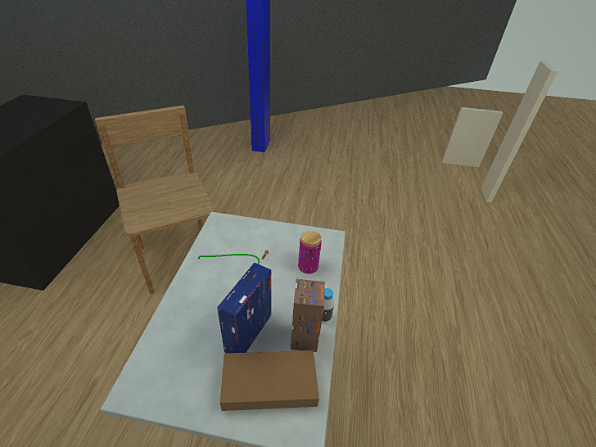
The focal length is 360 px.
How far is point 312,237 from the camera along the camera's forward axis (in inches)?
43.83

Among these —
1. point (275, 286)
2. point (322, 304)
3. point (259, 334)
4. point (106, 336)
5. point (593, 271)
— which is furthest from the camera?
point (593, 271)

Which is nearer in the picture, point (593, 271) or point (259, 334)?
point (259, 334)

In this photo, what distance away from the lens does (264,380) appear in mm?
862

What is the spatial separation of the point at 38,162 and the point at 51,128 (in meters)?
0.195

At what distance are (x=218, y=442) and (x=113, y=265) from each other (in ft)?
3.914

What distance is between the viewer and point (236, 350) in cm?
91.7

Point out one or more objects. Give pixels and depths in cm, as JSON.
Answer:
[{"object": "box", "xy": [307, 314], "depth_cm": 86.6}, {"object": "jar", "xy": [309, 251], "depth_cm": 111.0}]

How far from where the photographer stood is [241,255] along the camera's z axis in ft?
4.031

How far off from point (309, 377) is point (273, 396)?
0.099m

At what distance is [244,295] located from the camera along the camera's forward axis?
0.854 metres

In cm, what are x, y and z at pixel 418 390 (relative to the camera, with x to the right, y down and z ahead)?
(54.1, 75.1, 162.8)

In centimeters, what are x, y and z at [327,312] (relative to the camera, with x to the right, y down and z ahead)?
(8.2, 24.9, 100.3)

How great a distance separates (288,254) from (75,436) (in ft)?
3.741

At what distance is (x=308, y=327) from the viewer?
0.899 m

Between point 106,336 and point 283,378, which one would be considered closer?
point 283,378

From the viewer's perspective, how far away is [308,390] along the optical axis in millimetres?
849

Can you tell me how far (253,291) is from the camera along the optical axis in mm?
867
